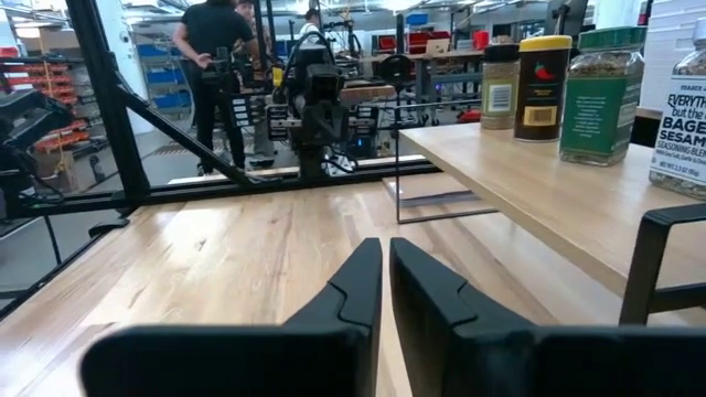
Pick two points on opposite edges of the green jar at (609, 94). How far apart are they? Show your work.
Actual size ≈ 5.7 cm
Edges: (567, 88), (639, 99)
Size in the image = √((639 - 567)² + (99 - 88)²) = 73 px
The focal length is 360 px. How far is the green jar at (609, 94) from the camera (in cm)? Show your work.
Distance from the camera = focal length · actual size / size in the image = 360 · 5.7 / 73 = 28.1 cm
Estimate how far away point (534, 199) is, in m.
0.239
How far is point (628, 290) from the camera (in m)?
0.153
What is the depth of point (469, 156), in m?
0.354
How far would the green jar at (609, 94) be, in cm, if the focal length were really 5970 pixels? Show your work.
Distance from the camera = focal length · actual size / size in the image = 5970 · 5.7 / 73 = 466.2 cm
